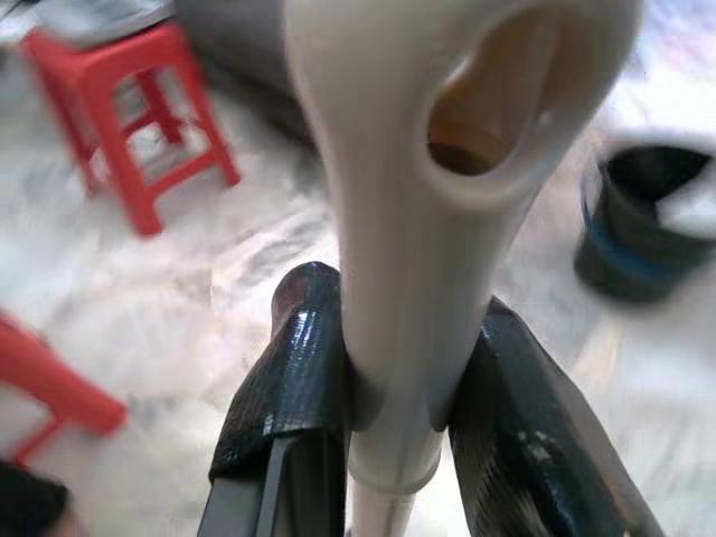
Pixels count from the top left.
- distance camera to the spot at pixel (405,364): 65 mm
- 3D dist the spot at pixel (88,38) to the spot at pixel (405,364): 1063 mm
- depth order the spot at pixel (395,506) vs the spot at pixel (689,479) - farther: the spot at pixel (689,479)
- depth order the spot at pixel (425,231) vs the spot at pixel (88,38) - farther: the spot at pixel (88,38)
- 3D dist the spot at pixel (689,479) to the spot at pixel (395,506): 849 mm
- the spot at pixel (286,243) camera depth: 1056 mm
